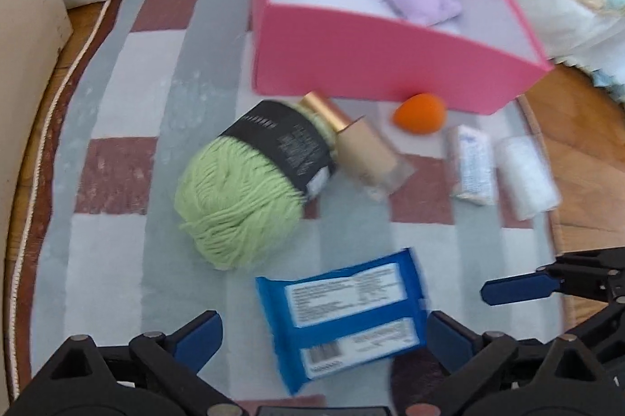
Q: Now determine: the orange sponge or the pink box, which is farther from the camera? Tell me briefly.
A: Looks like the orange sponge.
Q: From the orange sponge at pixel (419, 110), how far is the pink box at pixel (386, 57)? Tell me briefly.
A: They're about 65 mm apart.
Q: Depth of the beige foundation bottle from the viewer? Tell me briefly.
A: Somewhere near 257 mm.
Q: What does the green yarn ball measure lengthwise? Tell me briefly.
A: Approximately 115 mm.
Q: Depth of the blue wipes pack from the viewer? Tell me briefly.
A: Its depth is about 235 mm.
